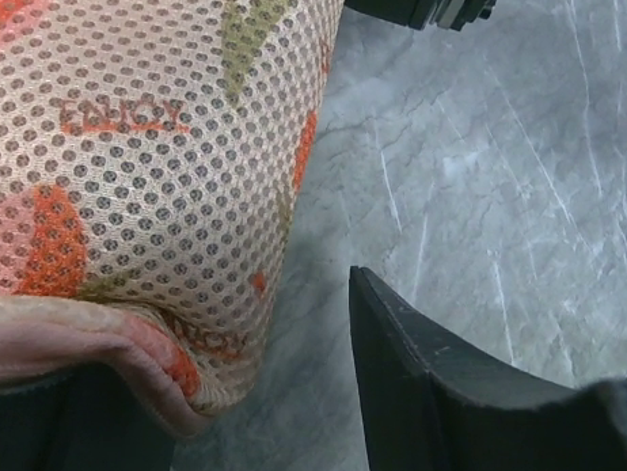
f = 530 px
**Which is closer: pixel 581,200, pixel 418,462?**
Pixel 418,462

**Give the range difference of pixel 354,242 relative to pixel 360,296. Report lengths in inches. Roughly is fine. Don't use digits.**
Two inches

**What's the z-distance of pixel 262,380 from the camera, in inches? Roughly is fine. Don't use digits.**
Six inches

